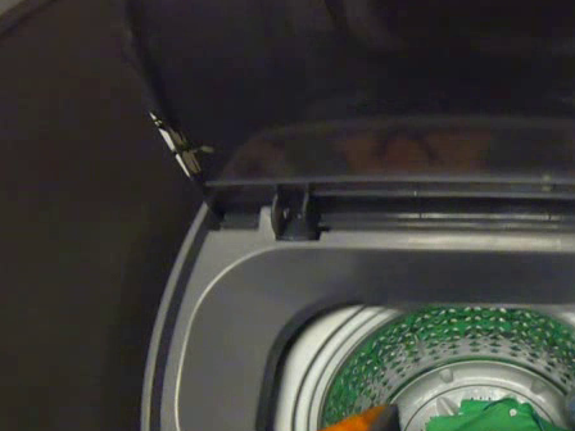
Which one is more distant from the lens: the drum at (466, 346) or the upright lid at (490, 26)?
The drum is farther.

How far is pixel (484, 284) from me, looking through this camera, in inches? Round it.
Looks like 9 inches.

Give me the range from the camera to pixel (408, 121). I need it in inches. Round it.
Looks like 8 inches.

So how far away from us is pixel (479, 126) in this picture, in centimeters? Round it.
Close to 19 centimeters.

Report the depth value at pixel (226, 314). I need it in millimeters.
261 millimeters or so.

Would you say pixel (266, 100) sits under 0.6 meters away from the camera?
yes

